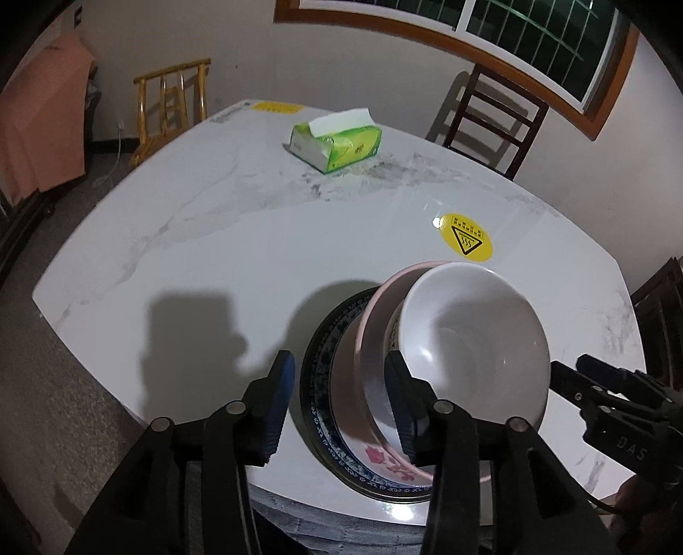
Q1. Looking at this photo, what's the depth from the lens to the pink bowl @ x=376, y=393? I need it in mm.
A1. 127 mm

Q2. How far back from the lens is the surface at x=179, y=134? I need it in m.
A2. 0.988 m

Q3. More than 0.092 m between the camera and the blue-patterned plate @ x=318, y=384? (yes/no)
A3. yes

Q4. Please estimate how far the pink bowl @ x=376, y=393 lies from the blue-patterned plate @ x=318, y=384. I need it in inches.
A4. 3.1 in

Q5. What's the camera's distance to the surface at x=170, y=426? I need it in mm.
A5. 63 mm

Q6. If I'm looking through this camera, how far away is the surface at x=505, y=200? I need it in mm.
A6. 466 mm

